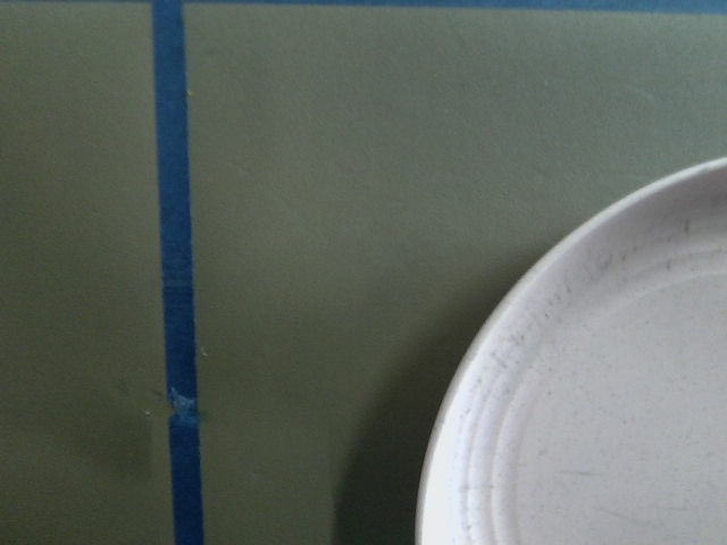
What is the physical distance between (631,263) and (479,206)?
5.0 centimetres

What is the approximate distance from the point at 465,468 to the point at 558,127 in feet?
0.374

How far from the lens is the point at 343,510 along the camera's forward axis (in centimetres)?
17.9

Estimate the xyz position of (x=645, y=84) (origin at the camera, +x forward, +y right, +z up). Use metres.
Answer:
(0.175, 0.093, 0.063)

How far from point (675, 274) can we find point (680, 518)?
0.084 meters

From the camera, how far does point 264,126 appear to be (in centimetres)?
16.7

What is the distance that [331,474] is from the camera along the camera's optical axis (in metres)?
0.178

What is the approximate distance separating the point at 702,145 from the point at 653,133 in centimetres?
1.8

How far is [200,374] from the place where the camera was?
172 millimetres

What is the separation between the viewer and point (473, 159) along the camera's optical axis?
0.173 meters

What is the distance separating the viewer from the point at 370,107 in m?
0.169

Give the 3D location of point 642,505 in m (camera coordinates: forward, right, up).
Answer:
(0.178, 0.094, -0.078)

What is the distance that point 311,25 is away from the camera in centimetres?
16.5

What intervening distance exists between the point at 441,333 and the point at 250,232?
7.1 cm

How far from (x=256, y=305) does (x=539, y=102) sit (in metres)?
0.114

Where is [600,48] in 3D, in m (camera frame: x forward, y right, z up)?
(0.172, 0.077, 0.074)

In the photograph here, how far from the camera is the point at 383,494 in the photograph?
18.0cm

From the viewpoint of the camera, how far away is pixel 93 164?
164 millimetres
